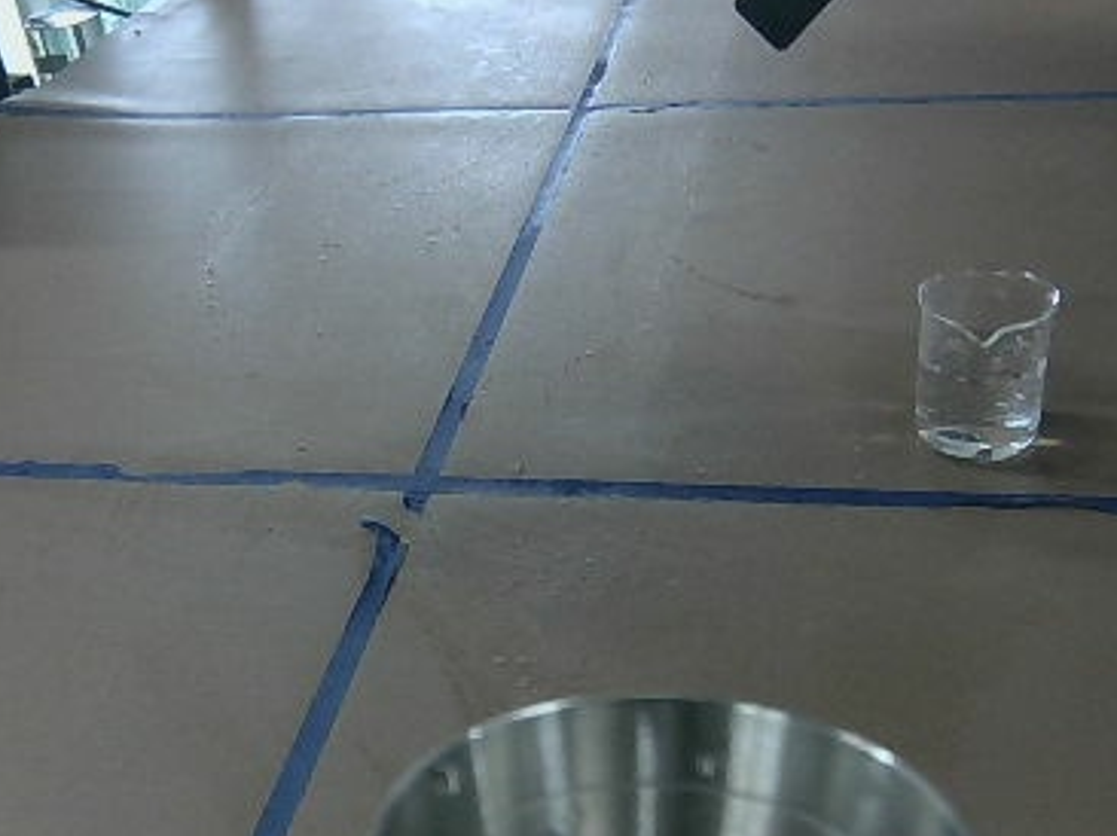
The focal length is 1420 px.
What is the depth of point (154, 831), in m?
0.423
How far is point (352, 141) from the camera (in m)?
0.856
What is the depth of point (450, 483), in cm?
55.5
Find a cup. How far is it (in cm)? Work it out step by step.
Position in the image: (1002, 376)
Edges: (920, 362), (1045, 366)
Apparent size = √((1045 − 920)² + (366 − 362)²) = 125 px
Physical size ≈ 4.4 cm
Depth = focal length × physical size ÷ apparent size = 1420 × 4.4 ÷ 125 = 50.0 cm
